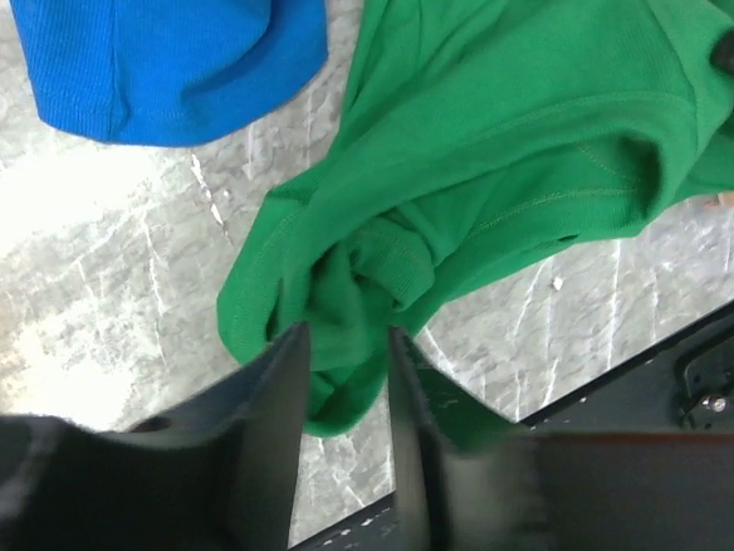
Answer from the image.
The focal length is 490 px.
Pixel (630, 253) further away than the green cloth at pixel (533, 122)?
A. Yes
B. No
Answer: A. Yes
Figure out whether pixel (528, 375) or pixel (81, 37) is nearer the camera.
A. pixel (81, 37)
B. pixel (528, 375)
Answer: A. pixel (81, 37)
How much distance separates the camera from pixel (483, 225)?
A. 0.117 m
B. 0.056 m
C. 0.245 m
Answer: C. 0.245 m
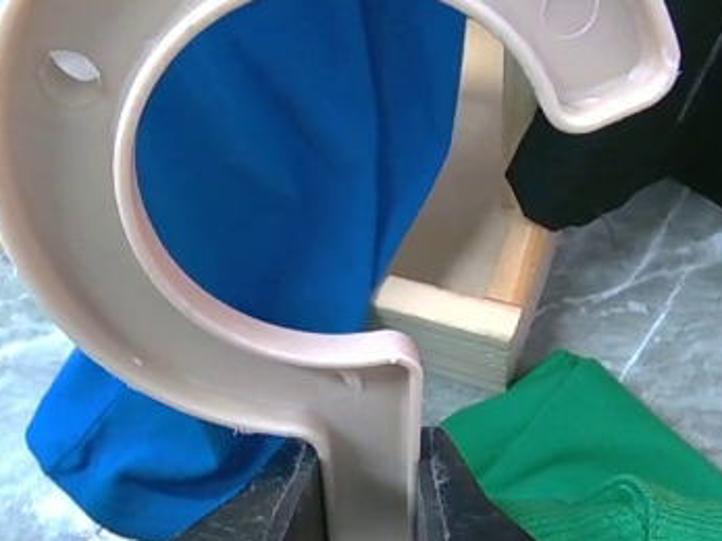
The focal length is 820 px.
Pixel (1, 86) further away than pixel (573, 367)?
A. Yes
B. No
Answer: B. No
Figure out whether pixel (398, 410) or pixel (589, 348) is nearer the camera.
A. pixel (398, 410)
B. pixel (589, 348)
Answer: A. pixel (398, 410)
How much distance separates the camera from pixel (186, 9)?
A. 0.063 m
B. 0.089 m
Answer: B. 0.089 m
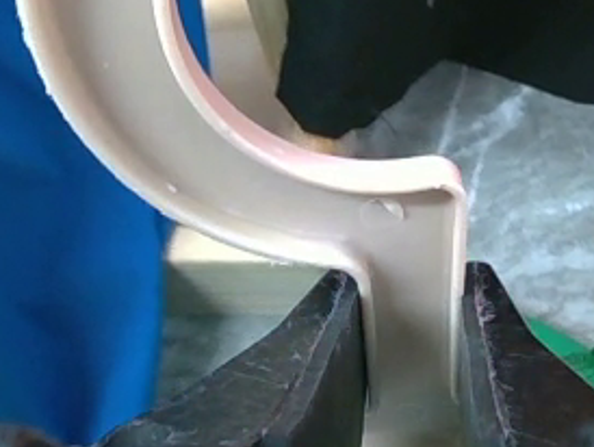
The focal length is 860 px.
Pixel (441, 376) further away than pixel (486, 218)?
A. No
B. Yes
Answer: A. No
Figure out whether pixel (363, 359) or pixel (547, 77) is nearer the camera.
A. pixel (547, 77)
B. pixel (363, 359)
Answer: B. pixel (363, 359)
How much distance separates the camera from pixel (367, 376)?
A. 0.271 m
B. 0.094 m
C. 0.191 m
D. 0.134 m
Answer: D. 0.134 m
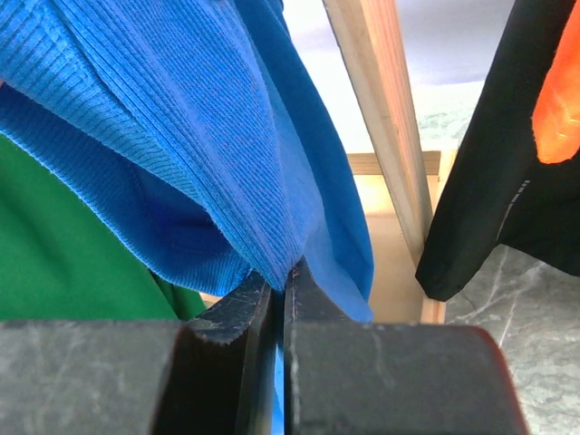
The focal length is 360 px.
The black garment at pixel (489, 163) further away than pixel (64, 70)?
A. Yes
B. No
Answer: A. Yes
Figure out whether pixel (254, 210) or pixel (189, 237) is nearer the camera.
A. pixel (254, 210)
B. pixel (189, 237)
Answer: A. pixel (254, 210)
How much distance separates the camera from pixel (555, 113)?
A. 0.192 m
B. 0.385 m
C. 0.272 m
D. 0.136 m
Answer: D. 0.136 m
